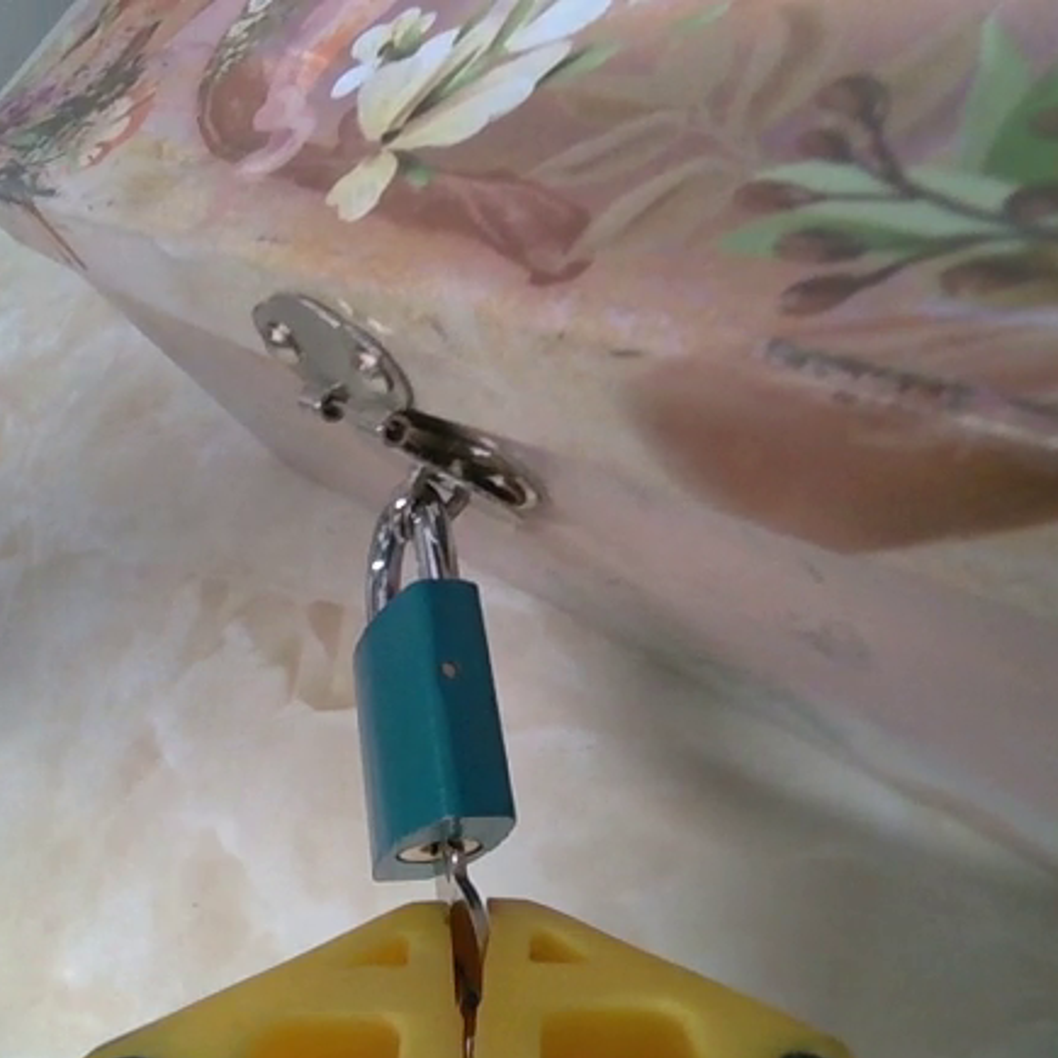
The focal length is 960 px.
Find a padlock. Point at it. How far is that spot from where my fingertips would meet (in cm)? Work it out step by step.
Where the fingertips would meet: pixel (456, 955), depth ≈ 9.3 cm
Padlock: pixel (436, 772), depth ≈ 8.5 cm
Ahead = object depth − fingertip depth = 8.5 − 9.3 = -0.8 cm
Right of the fingertips ≈ -0.2 cm
Down from the fingertips ≈ -2.0 cm
Distance = √(ahead² + right² + down²) = √((-0.8)² + (-0.2)² + (-2.0)²) = 2.2 cm
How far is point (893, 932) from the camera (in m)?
0.110
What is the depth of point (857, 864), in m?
0.116
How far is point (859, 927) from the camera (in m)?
0.113
